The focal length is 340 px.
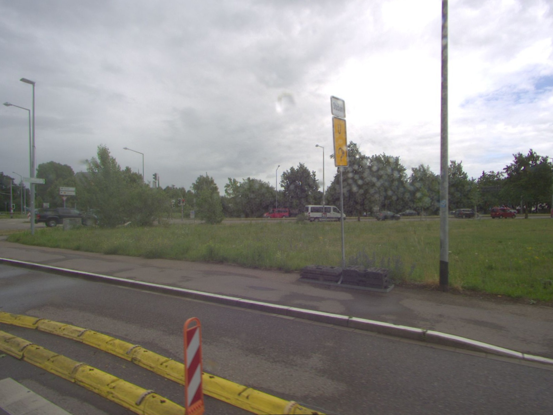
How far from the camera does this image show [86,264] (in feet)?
31.7

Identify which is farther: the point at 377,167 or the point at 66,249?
the point at 377,167

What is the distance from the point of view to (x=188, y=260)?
32.5ft

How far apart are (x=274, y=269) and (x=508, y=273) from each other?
5.09 metres

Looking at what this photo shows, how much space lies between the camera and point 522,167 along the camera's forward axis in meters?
52.7

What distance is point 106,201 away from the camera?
81.9ft

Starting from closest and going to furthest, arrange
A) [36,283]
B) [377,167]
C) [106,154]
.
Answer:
[36,283], [106,154], [377,167]

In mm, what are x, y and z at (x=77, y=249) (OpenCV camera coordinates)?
(-7480, 1516, 13186)

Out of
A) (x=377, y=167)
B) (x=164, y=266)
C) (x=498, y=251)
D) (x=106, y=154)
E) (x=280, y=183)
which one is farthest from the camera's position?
(x=280, y=183)

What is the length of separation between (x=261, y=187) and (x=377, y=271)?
62.3 m

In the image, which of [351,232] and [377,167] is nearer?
[351,232]

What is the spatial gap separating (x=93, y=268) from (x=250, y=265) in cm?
406

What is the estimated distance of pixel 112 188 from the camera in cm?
2604

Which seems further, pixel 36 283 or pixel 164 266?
pixel 164 266

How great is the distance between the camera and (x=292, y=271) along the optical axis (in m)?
7.93

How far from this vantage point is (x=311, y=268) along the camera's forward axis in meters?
6.90

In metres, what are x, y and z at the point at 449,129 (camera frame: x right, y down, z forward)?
(3.08, -1.34, 5.91)

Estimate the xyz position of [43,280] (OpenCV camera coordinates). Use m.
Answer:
(-5.41, 1.64, 8.14)

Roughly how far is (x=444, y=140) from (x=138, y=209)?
24.8m

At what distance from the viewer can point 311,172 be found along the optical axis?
7163 cm

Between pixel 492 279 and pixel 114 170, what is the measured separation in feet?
87.6

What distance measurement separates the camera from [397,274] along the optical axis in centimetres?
657

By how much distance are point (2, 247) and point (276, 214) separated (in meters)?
51.9
